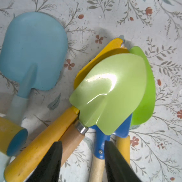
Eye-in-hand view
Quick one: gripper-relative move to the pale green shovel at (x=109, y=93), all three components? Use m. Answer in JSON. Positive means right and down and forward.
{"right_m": 0.034, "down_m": -0.023, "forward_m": 0.049}
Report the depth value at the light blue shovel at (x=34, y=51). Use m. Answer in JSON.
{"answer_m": 0.132}
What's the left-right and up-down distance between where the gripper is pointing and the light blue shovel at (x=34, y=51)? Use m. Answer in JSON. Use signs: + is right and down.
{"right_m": -0.057, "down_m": -0.064}
